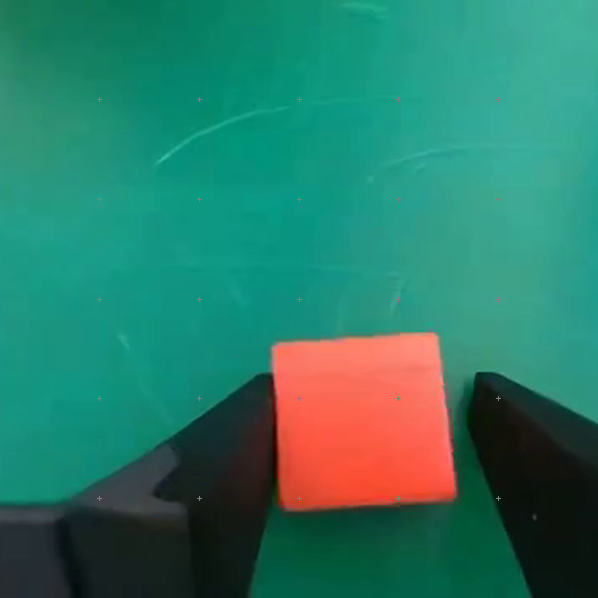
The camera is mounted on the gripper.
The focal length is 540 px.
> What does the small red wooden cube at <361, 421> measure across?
Somewhere near 29 mm.
